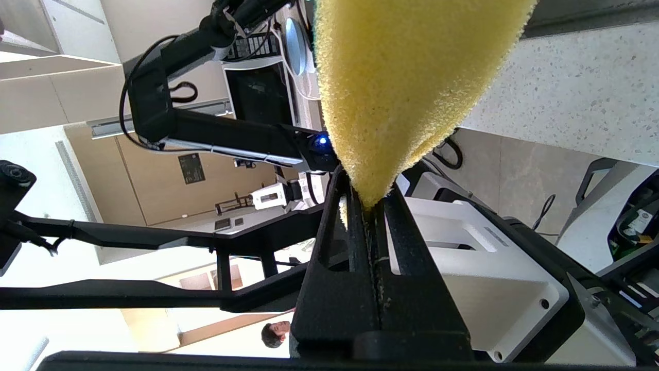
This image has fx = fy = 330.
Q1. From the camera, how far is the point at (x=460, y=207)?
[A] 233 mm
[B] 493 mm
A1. [B]

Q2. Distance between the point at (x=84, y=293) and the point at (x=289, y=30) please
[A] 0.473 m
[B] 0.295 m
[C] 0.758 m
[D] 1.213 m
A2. [D]

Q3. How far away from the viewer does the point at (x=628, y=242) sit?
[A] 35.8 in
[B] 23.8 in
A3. [A]

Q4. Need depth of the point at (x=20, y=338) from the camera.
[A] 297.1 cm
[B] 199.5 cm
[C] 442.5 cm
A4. [B]

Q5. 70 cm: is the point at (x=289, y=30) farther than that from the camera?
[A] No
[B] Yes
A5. [B]

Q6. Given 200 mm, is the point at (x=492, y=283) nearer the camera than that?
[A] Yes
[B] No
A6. [B]

